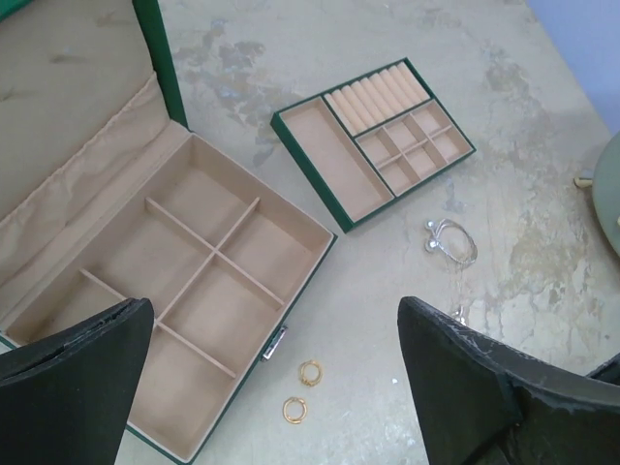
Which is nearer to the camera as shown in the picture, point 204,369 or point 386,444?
point 204,369

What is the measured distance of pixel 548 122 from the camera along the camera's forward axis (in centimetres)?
63.2

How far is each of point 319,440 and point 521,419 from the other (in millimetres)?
352

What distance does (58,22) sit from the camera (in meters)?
0.234

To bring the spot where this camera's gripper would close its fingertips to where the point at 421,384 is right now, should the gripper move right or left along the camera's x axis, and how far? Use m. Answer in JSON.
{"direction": "right", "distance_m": 0.046}

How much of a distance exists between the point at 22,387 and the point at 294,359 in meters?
0.341

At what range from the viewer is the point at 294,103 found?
476 millimetres

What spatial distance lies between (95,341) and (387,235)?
403 millimetres

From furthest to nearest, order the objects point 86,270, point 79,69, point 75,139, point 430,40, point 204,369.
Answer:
1. point 430,40
2. point 204,369
3. point 86,270
4. point 75,139
5. point 79,69

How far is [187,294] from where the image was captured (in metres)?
0.384

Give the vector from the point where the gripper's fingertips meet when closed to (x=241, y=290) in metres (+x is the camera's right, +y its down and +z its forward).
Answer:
(-0.053, 0.029, 0.254)

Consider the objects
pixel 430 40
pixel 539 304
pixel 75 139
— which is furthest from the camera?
pixel 430 40

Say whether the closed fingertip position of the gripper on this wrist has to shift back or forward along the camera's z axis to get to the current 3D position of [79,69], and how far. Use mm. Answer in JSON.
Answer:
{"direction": "forward", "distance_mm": 115}

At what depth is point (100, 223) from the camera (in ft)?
1.068

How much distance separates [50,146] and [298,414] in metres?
0.301

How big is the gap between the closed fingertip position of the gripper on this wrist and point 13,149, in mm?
205

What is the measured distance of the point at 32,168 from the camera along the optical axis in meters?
0.261

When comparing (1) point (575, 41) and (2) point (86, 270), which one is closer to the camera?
(2) point (86, 270)

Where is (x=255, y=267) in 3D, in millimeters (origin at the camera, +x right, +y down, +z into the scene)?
(-55, 35, 413)

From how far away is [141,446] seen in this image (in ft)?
1.108

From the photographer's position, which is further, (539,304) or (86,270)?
(539,304)

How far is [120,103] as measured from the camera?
310mm

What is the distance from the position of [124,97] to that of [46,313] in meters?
0.184

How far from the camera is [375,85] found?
526 millimetres

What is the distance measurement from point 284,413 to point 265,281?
0.124 meters

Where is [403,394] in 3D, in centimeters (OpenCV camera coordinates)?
(9.5, 16.5, 42.3)

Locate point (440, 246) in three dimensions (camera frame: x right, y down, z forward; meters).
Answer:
(0.153, 0.017, 0.497)
